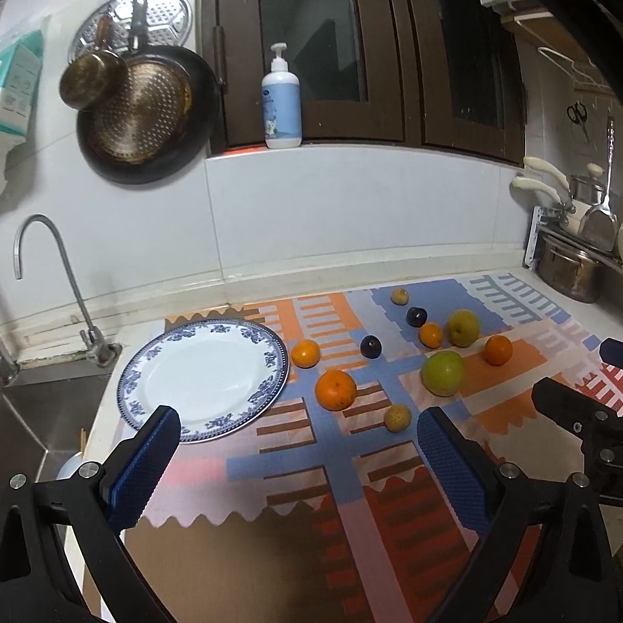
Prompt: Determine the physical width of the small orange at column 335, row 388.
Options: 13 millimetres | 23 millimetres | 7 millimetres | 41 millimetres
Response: 41 millimetres

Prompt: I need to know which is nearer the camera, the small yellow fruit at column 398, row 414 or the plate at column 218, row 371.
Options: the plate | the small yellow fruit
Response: the small yellow fruit

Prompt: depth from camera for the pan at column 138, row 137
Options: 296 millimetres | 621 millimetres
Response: 296 millimetres

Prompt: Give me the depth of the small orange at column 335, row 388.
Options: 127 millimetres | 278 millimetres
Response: 278 millimetres

